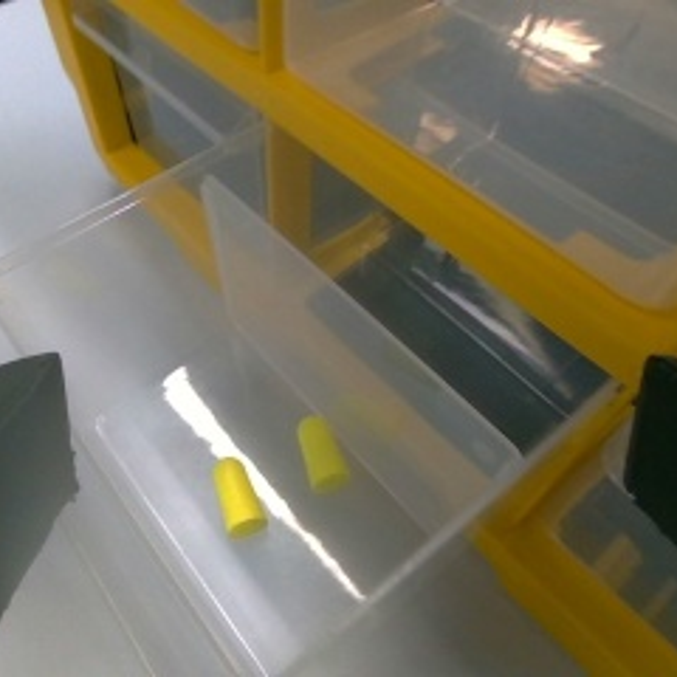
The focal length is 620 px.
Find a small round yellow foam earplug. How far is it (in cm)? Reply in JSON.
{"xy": [246, 517], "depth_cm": 18.0}
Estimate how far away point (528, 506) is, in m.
0.182
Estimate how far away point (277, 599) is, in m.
0.201
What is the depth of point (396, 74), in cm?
14.3
